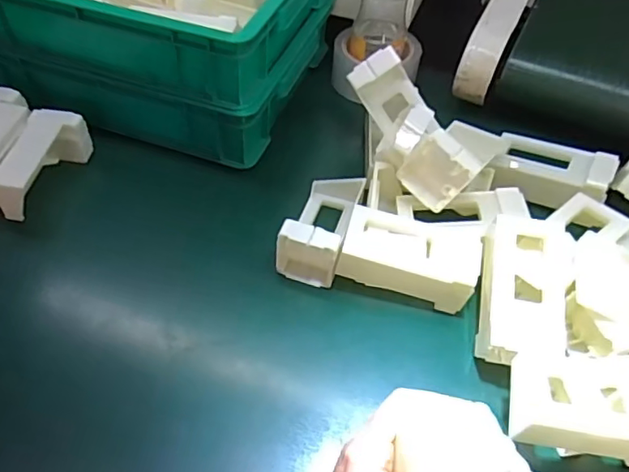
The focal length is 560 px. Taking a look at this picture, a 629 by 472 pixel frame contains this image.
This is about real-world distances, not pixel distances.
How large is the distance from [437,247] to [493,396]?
12.1cm

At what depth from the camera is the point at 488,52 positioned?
1.884ft

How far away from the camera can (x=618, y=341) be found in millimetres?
417

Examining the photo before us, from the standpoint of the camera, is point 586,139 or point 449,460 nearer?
point 449,460

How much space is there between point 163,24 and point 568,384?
1.387 feet

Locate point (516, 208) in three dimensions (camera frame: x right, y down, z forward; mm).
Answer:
(170, -24, 489)

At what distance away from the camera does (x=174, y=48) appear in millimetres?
483

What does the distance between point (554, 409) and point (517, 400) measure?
2.4 centimetres

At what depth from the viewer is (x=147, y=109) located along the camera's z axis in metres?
0.56

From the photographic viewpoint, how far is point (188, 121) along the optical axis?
0.55 m

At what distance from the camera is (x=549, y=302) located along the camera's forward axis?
429 millimetres

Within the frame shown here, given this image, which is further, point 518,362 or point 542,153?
point 542,153

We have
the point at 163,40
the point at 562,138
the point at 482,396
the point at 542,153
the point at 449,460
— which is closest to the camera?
the point at 449,460

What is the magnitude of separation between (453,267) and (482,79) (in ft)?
0.78

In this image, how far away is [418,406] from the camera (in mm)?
327

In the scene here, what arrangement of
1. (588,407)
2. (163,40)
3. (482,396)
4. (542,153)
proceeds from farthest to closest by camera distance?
1. (542,153)
2. (163,40)
3. (482,396)
4. (588,407)

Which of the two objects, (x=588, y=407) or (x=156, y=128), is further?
(x=156, y=128)

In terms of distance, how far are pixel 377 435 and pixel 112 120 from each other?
0.45 m

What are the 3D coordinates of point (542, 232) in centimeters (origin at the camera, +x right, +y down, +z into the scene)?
(17.5, -0.3, 44.7)

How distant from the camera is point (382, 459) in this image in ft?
1.04

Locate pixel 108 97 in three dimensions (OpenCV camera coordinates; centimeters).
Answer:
(-21.6, -14.4, 57.1)

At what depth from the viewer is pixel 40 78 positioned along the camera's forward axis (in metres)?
0.59

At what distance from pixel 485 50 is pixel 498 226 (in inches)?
8.65
